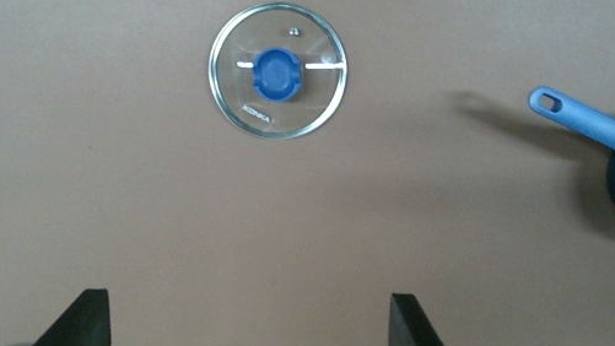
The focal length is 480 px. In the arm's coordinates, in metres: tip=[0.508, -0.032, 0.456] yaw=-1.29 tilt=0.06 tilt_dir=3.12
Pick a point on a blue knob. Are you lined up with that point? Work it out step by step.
Blue knob: at (278, 68)
Spot straight below the gripper: (278, 138)
Error right in the image ≈ 0.003 m
Error up in the image ≈ 0.091 m
Image right, in the arm's axes = (cos(yaw), sin(yaw)) = (cos(-1.29), sin(-1.29)) = (0.277, -0.961)
Image up, in the arm's axes = (-sin(yaw), cos(yaw)) = (0.961, 0.277)
Move = error right × image right + error up × image up = 0.003 × (0.277, -0.961) + 0.091 × (0.961, 0.277) = (0.088, 0.022) m
New position = tip + move = (0.508, -0.032) + (0.088, 0.022) = (0.596, -0.010) m
Distance to move = √(0.088² + 0.022²) = 0.091 m
Lined up (within 0.02 m)? 0.091 ≥ 0.02, so no
